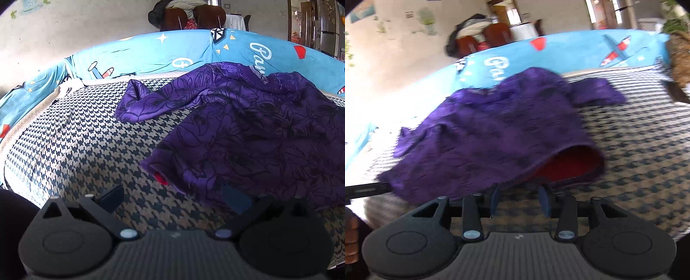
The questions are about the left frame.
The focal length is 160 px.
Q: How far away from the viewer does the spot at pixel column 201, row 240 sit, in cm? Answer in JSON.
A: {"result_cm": 5.6}
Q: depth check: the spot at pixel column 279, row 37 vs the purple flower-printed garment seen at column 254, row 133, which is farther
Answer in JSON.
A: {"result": "spot at pixel column 279, row 37"}
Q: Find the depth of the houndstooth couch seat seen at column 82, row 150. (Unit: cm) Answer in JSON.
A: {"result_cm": 29.5}
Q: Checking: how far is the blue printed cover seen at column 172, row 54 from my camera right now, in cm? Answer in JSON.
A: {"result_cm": 51.7}
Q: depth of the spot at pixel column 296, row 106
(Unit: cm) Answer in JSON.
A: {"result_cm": 28.5}
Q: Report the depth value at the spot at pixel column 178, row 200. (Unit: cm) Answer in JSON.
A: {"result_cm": 20.3}
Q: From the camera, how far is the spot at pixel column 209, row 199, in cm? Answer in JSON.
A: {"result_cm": 18.5}
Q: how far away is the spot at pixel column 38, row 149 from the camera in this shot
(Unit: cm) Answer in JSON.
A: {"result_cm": 30.6}
